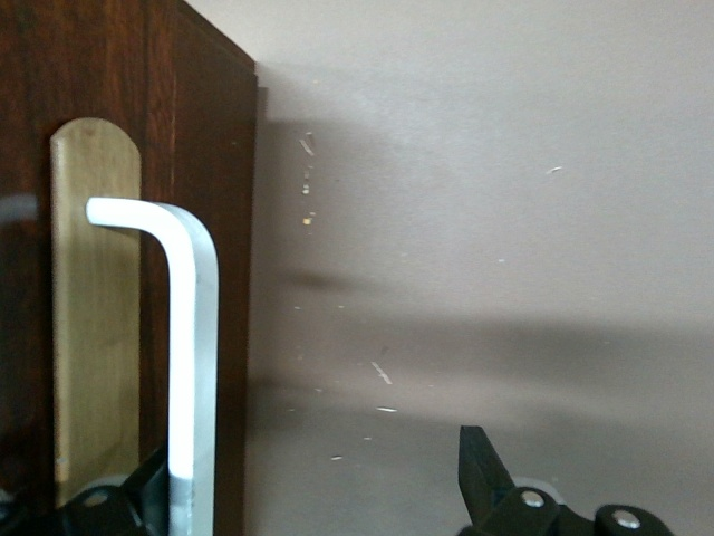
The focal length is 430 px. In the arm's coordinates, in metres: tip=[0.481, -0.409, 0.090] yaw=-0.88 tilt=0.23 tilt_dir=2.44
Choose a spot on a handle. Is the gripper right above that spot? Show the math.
Handle: at (191, 370)
Going straight down, the gripper lands at: (379, 355)
Error right in the picture ≈ -0.023 m
Error up in the picture ≈ 0.043 m, ignoring height (the point only appears below the landing spot because of the viewpoint)
Picture right, in the arm's axes = (cos(yaw), sin(yaw)) = (cos(-0.88), sin(-0.88)) = (0.637, -0.771)
Picture up, in the arm's axes = (-sin(yaw), cos(yaw)) = (0.771, 0.637)
Move = error right × picture right + error up × picture up = -0.023 × (0.637, -0.771) + 0.043 × (0.771, 0.637) = (0.019, 0.045) m
Target = tip + move = (0.481, -0.409) + (0.019, 0.045) = (0.500, -0.364) m
Length of the move = √(0.019² + 0.045²) = 0.049 m
Lined up (within 0.02 m)? 0.049 ≥ 0.02, so no
